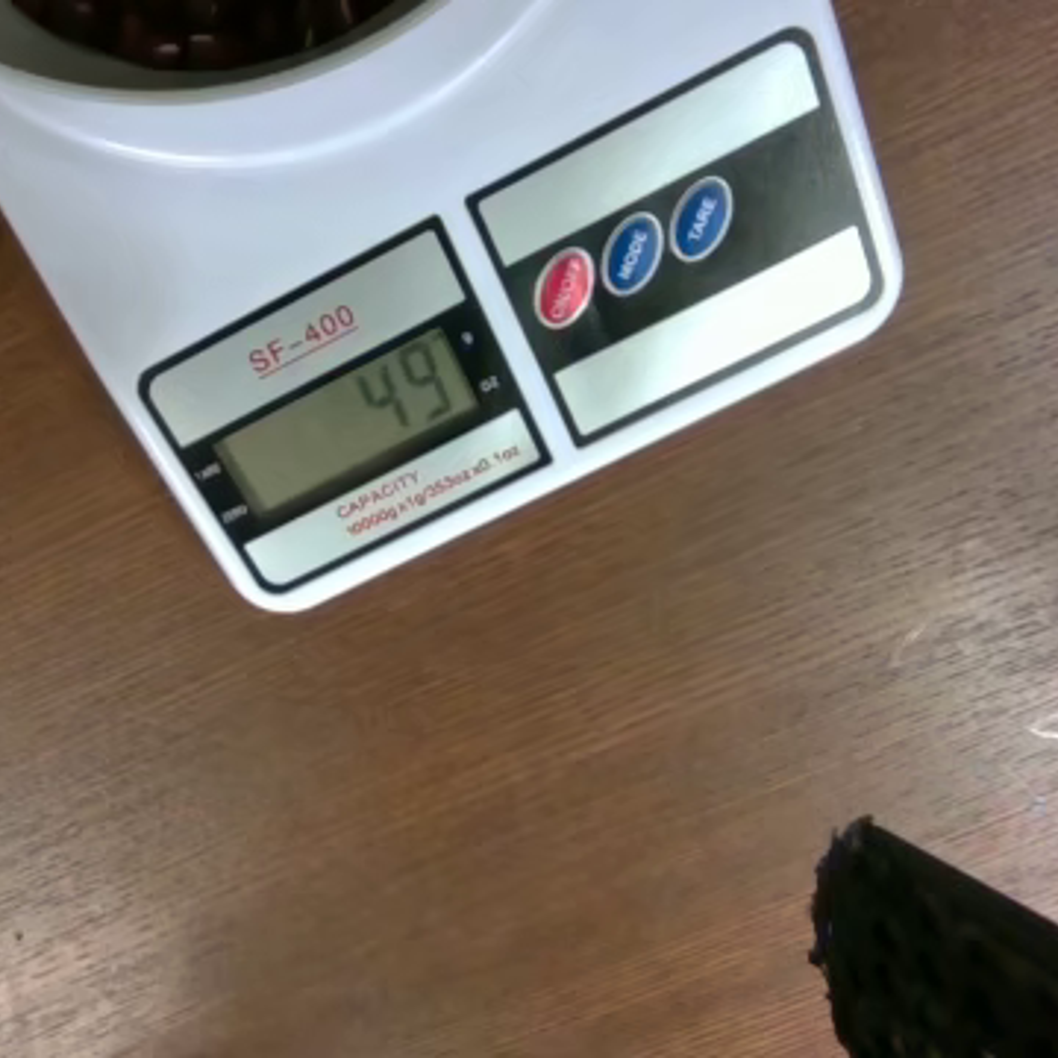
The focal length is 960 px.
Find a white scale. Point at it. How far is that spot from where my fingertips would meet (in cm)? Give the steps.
Where the fingertips would meet: at (380, 870), depth: about 9.5 cm
White scale: at (430, 260), depth: about 18.5 cm
Ahead = object depth - fingertip depth = 18.5 - 9.5 = 9.0 cm
Right of the fingertips: about 0.9 cm
Down from the fingertips: about -8.6 cm
Straight-line distance = sqrt(ahead^2 + right^2 + down^2) = sqrt(9.0^2 + 0.9^2 + (-8.6)^2) = 12.5 cm
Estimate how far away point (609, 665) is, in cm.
23.0
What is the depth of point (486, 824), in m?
0.242
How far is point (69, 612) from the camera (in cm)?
22.8
